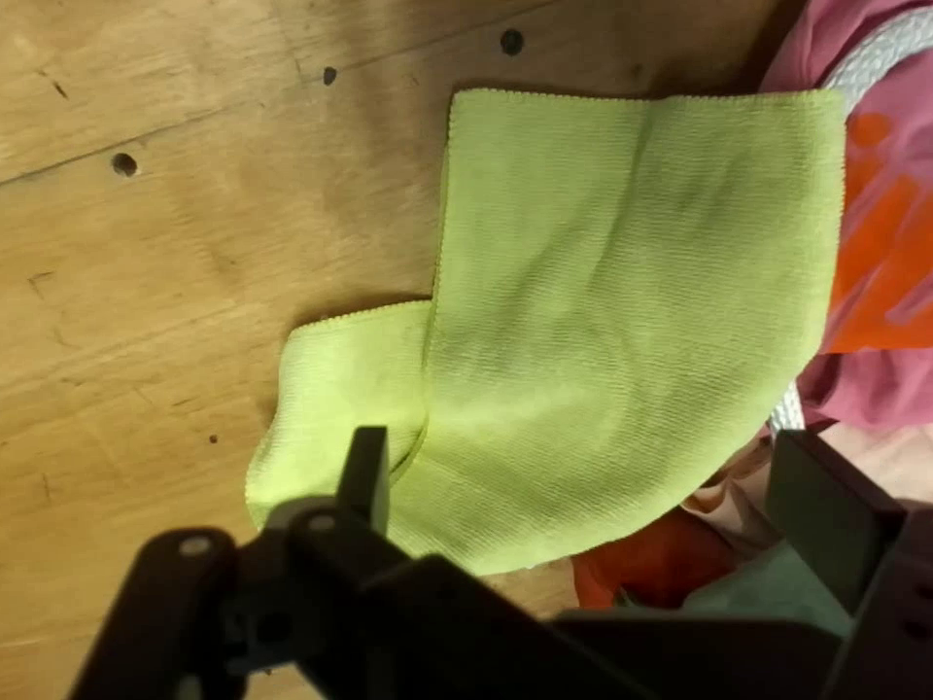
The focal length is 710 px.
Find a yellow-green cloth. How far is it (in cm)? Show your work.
Pixel: (619, 301)
Opposite edges: (293, 331), (821, 334)
Apparent size = √((821 - 293)² + (334 - 331)²) = 528 px
Physical size ≈ 20.0 cm
Distance from the camera = focal length × physical size / apparent size = 710 × 20.0 / 528 = 26.9 cm
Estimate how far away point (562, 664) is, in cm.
7.6
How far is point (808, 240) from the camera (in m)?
0.227
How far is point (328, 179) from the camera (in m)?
0.290
